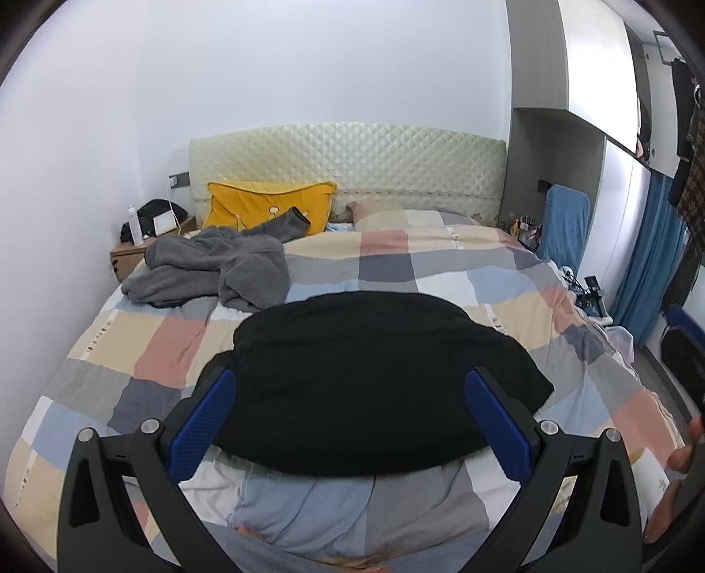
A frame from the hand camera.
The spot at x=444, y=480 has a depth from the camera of 31.8 cm.
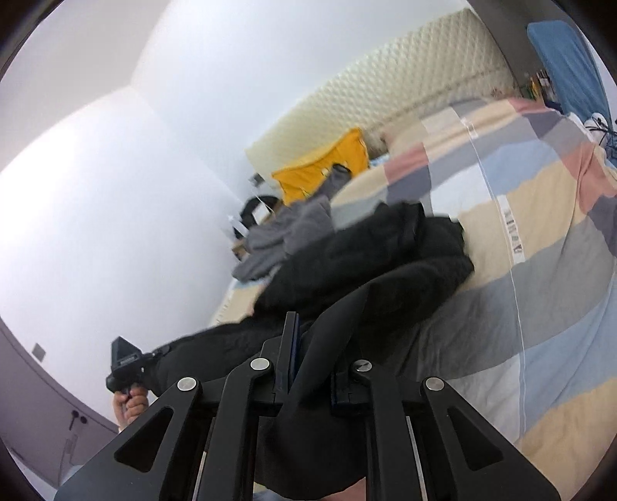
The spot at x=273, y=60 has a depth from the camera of 106.7 cm.
